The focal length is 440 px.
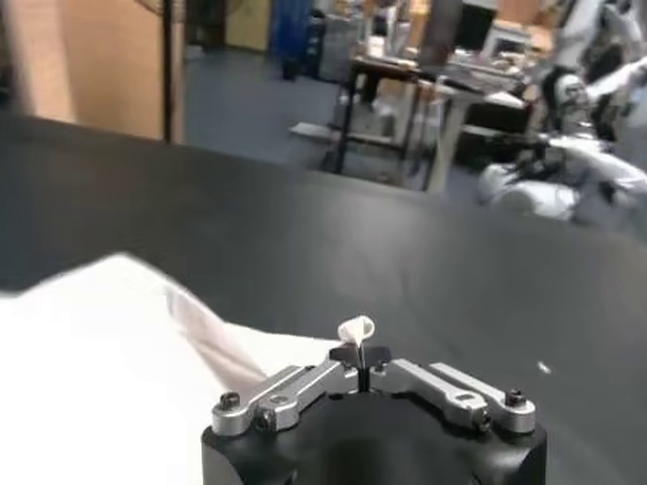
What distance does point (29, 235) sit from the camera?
0.318 metres

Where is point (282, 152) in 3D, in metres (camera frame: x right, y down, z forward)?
(-0.290, -0.645, 3.130)

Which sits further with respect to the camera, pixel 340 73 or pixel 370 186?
pixel 340 73

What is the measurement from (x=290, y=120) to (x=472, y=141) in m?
1.607

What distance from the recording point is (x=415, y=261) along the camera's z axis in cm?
37.0

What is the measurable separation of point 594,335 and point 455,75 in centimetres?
136.8

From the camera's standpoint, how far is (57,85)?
1.198m

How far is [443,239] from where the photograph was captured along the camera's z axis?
41.2 centimetres

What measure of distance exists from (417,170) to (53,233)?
313.2 cm

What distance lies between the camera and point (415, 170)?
3.267 metres

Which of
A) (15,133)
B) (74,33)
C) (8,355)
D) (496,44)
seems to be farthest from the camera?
(496,44)

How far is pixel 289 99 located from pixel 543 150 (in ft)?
11.865

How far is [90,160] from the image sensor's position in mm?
446

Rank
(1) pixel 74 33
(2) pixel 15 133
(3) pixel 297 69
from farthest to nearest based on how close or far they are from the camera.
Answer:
(3) pixel 297 69 > (1) pixel 74 33 > (2) pixel 15 133

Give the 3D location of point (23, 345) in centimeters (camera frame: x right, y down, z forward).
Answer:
(-15.6, 5.4, 22.7)

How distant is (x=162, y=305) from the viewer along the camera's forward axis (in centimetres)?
26.5

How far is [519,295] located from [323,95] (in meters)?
5.015

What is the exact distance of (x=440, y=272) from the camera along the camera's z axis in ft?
1.183

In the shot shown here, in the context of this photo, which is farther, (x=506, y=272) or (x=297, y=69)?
(x=297, y=69)

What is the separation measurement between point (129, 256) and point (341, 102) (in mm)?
3830

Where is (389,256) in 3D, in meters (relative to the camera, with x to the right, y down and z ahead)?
(0.056, 0.012, 0.369)

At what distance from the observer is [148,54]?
1.749 metres

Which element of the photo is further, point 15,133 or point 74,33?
point 74,33
